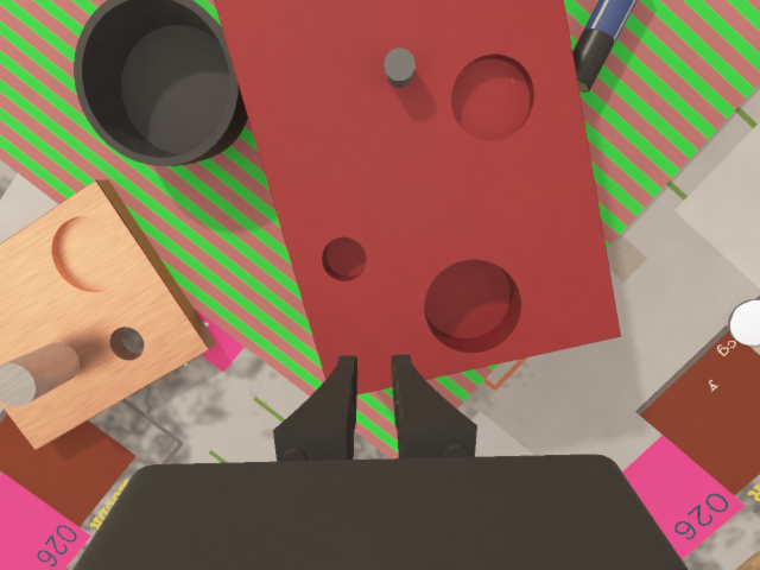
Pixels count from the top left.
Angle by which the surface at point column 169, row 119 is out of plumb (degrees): 90
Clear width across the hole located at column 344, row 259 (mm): 16
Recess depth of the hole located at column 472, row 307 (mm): 18
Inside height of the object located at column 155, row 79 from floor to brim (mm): 23
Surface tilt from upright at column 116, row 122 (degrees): 8
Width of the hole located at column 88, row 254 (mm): 37
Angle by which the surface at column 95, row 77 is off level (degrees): 84
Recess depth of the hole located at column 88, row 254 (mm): 4
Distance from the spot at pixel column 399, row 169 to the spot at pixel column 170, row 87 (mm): 124
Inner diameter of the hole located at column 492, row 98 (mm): 27
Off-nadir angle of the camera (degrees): 11
